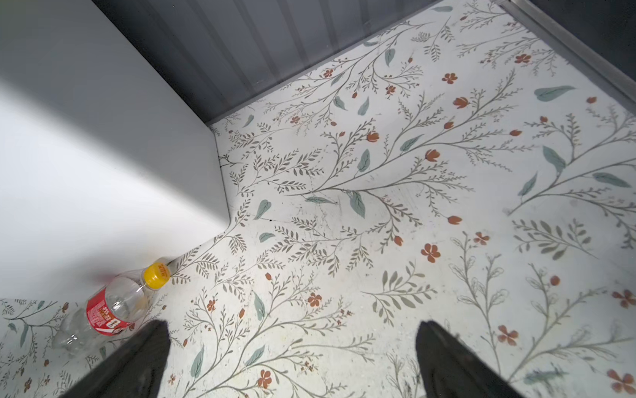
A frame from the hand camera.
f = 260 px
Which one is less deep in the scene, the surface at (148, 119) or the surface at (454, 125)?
surface at (148, 119)
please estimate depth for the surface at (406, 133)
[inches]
12.9
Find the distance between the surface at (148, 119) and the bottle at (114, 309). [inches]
8.8
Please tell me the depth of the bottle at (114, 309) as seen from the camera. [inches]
11.7
